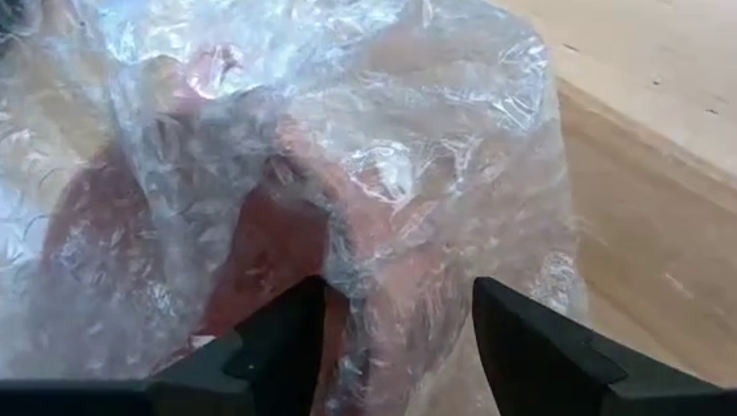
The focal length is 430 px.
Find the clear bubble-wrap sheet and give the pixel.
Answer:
(332,138)

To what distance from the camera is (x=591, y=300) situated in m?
0.12

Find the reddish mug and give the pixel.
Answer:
(268, 244)

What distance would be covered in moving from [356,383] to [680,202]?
0.319 ft

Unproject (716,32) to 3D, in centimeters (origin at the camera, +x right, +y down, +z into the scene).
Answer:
(9.2, -4.6, 11.4)

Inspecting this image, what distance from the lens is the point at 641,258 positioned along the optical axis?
0.12m

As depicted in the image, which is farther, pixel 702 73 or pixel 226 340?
pixel 702 73

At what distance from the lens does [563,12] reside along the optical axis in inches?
5.07

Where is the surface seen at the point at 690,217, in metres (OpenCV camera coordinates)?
(0.085, 0.002, 0.113)

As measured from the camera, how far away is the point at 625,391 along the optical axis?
55mm

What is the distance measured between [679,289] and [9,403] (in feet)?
0.45

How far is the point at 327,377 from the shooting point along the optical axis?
0.311 ft

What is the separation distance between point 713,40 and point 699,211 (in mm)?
46

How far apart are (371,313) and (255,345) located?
0.03 metres

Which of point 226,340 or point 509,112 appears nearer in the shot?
point 226,340

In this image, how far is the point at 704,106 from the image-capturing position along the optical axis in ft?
0.37

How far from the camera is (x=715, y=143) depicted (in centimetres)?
11.2

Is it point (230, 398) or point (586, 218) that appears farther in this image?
point (586, 218)

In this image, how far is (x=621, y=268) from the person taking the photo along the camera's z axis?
0.385 ft
